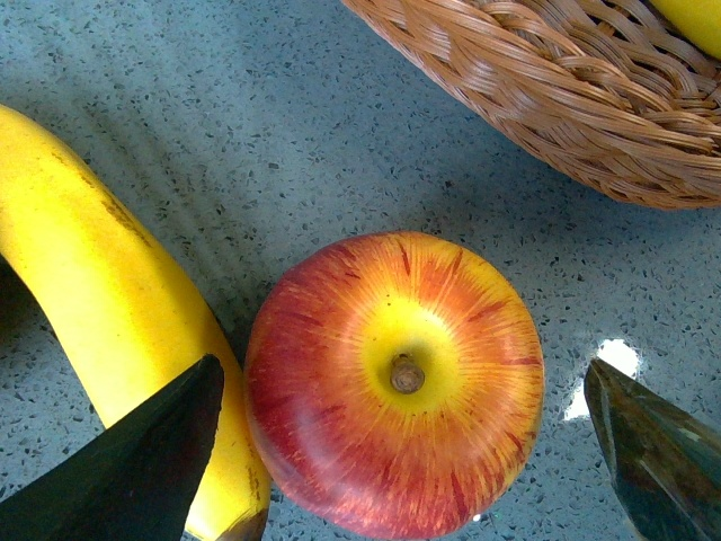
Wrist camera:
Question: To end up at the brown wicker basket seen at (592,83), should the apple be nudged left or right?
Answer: right

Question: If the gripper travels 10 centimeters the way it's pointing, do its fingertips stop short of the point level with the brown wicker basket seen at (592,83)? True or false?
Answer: False.

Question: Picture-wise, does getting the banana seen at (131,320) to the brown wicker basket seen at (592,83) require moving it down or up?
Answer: up

